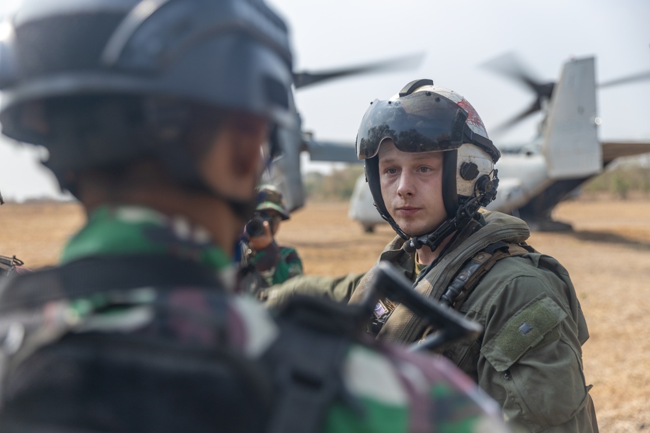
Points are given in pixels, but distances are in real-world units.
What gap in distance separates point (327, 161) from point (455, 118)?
16019 mm

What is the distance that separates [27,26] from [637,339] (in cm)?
782

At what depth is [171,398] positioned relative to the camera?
30.6 inches

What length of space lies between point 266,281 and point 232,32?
361cm

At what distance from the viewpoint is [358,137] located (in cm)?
280

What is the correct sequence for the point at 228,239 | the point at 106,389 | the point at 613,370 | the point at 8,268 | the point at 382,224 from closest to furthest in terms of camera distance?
1. the point at 106,389
2. the point at 228,239
3. the point at 8,268
4. the point at 613,370
5. the point at 382,224

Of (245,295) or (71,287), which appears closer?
(71,287)

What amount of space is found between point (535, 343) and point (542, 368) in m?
0.09

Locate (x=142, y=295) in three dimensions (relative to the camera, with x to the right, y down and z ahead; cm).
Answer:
(-28, 12, 82)

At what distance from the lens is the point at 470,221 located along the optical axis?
2.62m

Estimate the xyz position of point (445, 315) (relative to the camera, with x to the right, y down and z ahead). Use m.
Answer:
(0.26, 0.22, 1.17)

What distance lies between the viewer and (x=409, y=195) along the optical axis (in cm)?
258

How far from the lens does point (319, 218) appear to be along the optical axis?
33156 mm

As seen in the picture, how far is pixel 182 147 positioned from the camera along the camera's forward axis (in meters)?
0.91

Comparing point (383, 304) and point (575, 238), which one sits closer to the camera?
point (383, 304)

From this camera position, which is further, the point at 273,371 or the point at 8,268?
the point at 8,268

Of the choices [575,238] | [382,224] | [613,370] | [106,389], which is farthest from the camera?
[382,224]

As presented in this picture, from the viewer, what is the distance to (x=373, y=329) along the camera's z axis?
2.38m

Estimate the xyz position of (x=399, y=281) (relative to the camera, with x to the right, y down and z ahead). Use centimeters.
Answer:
(16, 14, 119)

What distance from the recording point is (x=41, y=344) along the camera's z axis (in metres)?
0.80

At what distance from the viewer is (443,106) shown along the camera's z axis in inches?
101

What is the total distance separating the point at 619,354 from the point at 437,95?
531cm

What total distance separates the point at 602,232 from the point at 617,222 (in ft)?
20.3
